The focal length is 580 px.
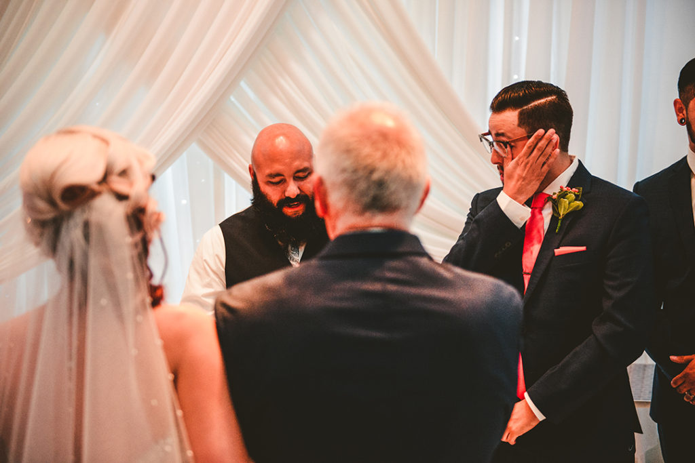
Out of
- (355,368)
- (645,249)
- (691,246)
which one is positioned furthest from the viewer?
(691,246)

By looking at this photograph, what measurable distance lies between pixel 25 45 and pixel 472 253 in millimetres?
2626

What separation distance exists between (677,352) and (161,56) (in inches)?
110

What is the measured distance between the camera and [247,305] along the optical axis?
115cm

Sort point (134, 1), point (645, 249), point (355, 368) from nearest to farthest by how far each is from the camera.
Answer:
point (355, 368) < point (645, 249) < point (134, 1)

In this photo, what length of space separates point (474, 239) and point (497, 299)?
2.81 feet

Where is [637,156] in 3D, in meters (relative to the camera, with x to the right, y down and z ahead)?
(1.64, -0.42, 3.29)

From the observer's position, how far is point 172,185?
3330 millimetres

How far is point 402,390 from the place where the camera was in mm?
1124

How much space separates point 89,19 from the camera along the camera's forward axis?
307 centimetres

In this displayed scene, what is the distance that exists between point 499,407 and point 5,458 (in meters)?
1.04

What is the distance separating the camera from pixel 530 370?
1.97 meters

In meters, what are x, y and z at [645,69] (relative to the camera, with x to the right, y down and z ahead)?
(1.67, -0.91, 3.27)

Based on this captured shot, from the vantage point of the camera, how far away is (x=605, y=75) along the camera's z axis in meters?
3.26

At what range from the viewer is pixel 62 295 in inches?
46.1

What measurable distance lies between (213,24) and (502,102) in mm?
1673

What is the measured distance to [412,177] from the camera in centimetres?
115

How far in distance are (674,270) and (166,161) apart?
95.3 inches

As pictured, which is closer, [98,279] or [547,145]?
[98,279]

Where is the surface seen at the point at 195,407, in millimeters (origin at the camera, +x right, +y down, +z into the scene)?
(-309, 358, 1189)

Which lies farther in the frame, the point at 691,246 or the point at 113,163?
the point at 691,246

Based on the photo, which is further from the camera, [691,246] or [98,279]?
[691,246]

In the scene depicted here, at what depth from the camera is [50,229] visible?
1.14 metres
